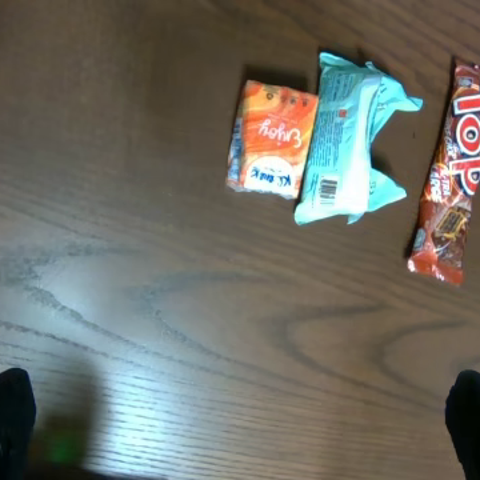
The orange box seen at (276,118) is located 236 millimeters from the end effector's fingertips.
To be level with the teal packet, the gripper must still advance 228 millimeters.
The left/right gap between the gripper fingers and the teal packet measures 78 millimeters to the right.
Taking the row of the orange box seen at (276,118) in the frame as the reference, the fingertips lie below it.
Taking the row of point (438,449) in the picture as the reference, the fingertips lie above it.
